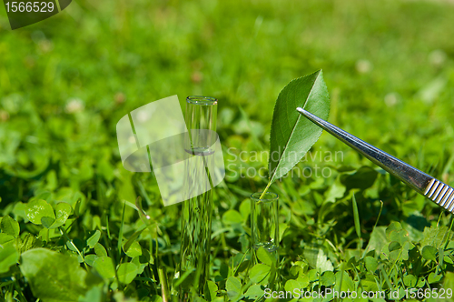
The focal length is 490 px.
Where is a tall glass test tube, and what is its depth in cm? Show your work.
Position in the image: (199, 202)
Opposite edges: (190, 298), (202, 96)
Apparent size = √((202 - 190)² + (298 - 96)²) = 202 px
Real size ≈ 11.2 cm
Depth = focal length × real size / apparent size = 490 × 11.2 / 202 = 27.2 cm
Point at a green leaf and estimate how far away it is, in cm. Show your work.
Position in the image: (294, 124)
Opposite edges: (269, 186), (319, 70)
Apparent size = √((319 - 269)² + (186 - 70)²) = 126 px
Real size ≈ 7.2 cm
Depth = focal length × real size / apparent size = 490 × 7.2 / 126 = 28.0 cm
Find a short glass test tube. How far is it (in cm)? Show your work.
Position in the image: (265, 228)
Opposite edges: (261, 192), (270, 287)
Apparent size = √((270 - 261)² + (287 - 192)²) = 95 px
Real size ≈ 5.4 cm
Depth = focal length × real size / apparent size = 490 × 5.4 / 95 = 27.9 cm
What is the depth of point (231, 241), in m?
0.362
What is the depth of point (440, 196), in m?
0.261
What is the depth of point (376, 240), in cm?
32.9
